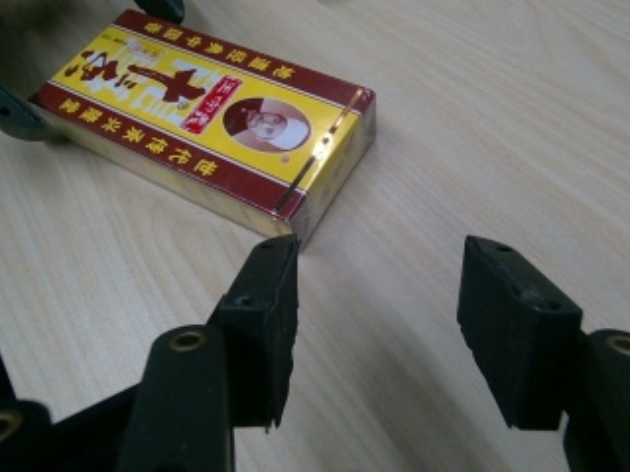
I'd like the distance from the camera to point x=111, y=132.
~15.6 cm
Can you see whether point x=426, y=250 or point x=593, y=337 is farther from the camera?
point x=426, y=250
What is the depth value of point x=245, y=93?
~15.5 cm
For this image, determine the depth of point x=227, y=197.
~14.2 cm
Determine whether point x=382, y=280 is located at a distance greater than 6 cm from the camera.
yep
